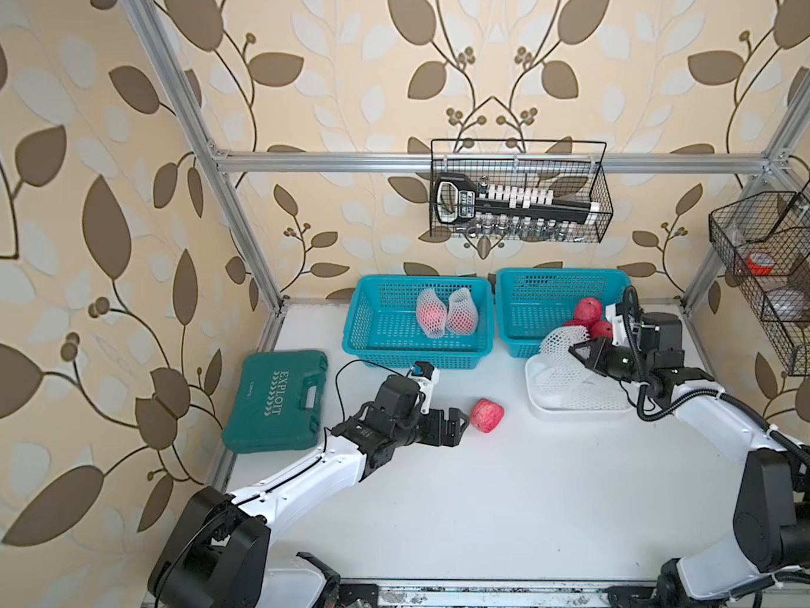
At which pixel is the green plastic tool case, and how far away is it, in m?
(278, 404), 0.965 m
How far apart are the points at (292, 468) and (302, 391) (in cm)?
49.6
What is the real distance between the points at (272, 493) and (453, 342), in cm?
71.0
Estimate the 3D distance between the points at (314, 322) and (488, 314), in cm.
49.5
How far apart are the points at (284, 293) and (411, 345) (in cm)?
42.7
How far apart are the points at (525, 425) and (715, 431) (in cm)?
47.0
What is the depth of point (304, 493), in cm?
50.4
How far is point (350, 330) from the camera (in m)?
1.041
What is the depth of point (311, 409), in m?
0.982
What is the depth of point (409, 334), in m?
1.159
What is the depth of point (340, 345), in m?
1.002
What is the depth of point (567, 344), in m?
0.907
